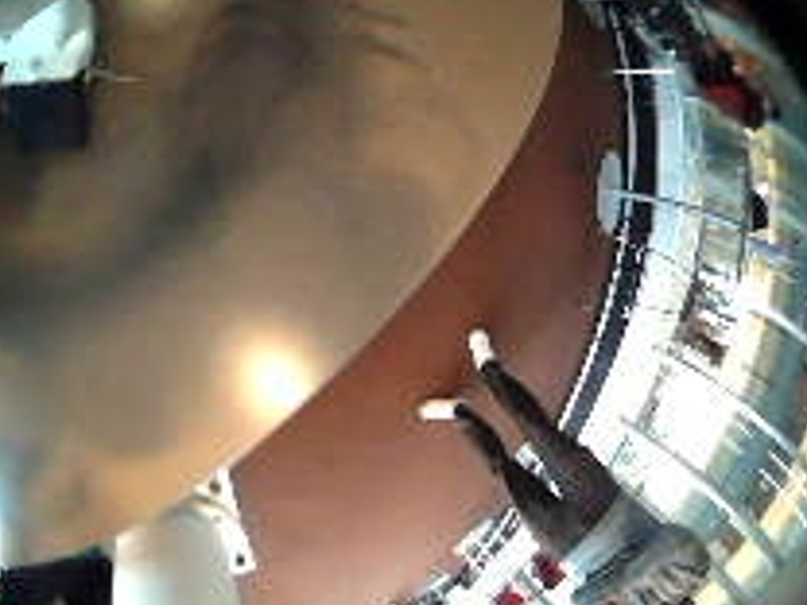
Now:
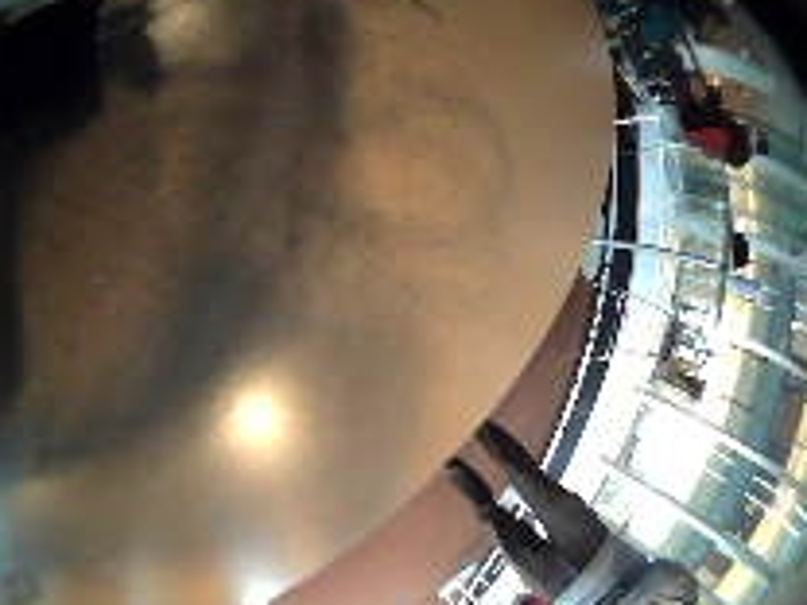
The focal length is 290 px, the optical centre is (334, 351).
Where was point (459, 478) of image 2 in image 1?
[470, 430]
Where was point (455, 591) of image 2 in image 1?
[472, 546]
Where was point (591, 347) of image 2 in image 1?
[611, 303]
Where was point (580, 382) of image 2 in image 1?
[599, 337]
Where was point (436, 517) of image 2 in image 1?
[450, 469]
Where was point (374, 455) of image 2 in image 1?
[237, 309]
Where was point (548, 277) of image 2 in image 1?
[436, 149]
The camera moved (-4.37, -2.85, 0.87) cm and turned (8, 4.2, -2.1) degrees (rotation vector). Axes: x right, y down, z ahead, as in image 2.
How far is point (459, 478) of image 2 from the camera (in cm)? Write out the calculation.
Match in image 1: (470, 430)
Lens distortion: too large to triangulate
Depth ≈ 116.2 cm
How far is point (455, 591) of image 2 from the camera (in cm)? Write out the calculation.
Match in image 1: (472, 546)
Lens distortion: too large to triangulate
Depth ≈ 267.3 cm
